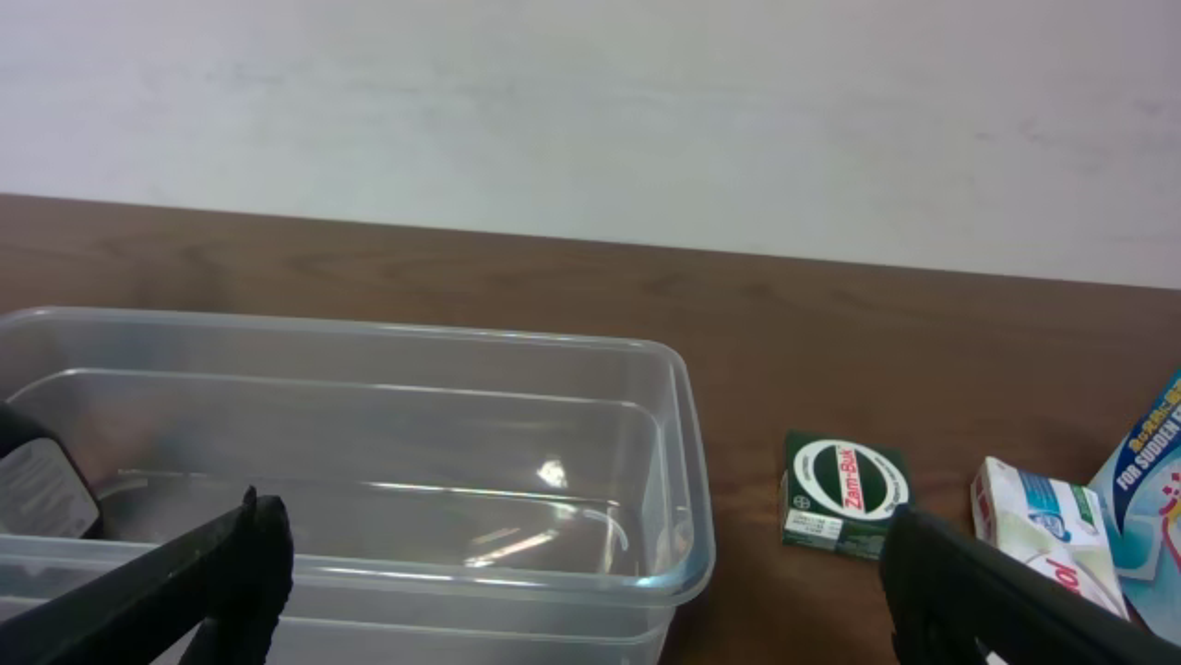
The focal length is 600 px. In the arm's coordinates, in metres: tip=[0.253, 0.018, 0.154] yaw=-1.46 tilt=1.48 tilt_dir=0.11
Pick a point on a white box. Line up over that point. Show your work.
White box: at (1043, 527)
Where the gripper would land: below the image
Gap right in the image ≈ 0.208 m
Gap up in the image ≈ 0.128 m
Image right, in the arm's axes = (cos(yaw), sin(yaw)) = (cos(-1.46), sin(-1.46)) = (0.111, -0.994)
Image up, in the arm's axes = (-sin(yaw), cos(yaw)) = (0.994, 0.111)
Move = gap right * image right + gap up * image up = 0.208 * (0.111, -0.994) + 0.128 * (0.994, 0.111) = (0.150, -0.193) m
New position = tip + move = (0.253, 0.018) + (0.150, -0.193) = (0.403, -0.175) m
Length of the move = sqrt(0.150^2 + (-0.193)^2) = 0.244 m
Lined up to begin with (within 0.02 m)? 0.244 >= 0.02, so no
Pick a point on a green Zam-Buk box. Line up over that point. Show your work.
Green Zam-Buk box: at (840, 497)
Where the gripper would land: below the image
Gap right in the image ≈ 0.123 m
Gap up in the image ≈ 0.149 m
Image right, in the arm's axes = (cos(yaw), sin(yaw)) = (cos(-1.46), sin(-1.46)) = (0.111, -0.994)
Image up, in the arm's axes = (-sin(yaw), cos(yaw)) = (0.994, 0.111)
Move = gap right * image right + gap up * image up = 0.123 * (0.111, -0.994) + 0.149 * (0.994, 0.111) = (0.162, -0.106) m
New position = tip + move = (0.253, 0.018) + (0.162, -0.106) = (0.415, -0.088) m
Length of the move = sqrt(0.162^2 + (-0.106)^2) = 0.194 m
Lined up to begin with (within 0.02 m)? 0.194 >= 0.02, so no
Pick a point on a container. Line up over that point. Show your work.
Container: at (369, 333)
Where the gripper would land: below the image
Gap right in the image ≈ -0.098 m
Gap up in the image ≈ 0.169 m
Image right, in the arm's axes = (cos(yaw), sin(yaw)) = (cos(-1.46), sin(-1.46)) = (0.111, -0.994)
Image up, in the arm's axes = (-sin(yaw), cos(yaw)) = (0.994, 0.111)
Move = gap right * image right + gap up * image up = -0.098 * (0.111, -0.994) + 0.169 * (0.994, 0.111) = (0.157, 0.116) m
New position = tip + move = (0.253, 0.018) + (0.157, 0.116) = (0.410, 0.134) m
Length of the move = sqrt(0.157^2 + 0.116^2) = 0.195 m
Lined up to begin with (within 0.02 m)? 0.195 >= 0.02, so no
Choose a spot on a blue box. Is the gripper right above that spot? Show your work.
Blue box: at (1152, 470)
Where the gripper would land: below the image
Gap right in the image ≈ 0.261 m
Gap up in the image ≈ 0.143 m
Image right, in the arm's axes = (cos(yaw), sin(yaw)) = (cos(-1.46), sin(-1.46)) = (0.111, -0.994)
Image up, in the arm's axes = (-sin(yaw), cos(yaw)) = (0.994, 0.111)
Move = gap right * image right + gap up * image up = 0.261 * (0.111, -0.994) + 0.143 * (0.994, 0.111) = (0.171, -0.244) m
New position = tip + move = (0.253, 0.018) + (0.171, -0.244) = (0.424, -0.226) m
Length of the move = sqrt(0.171^2 + (-0.244)^2) = 0.298 m
Lined up (within 0.02 m)? 0.298 >= 0.02, so no
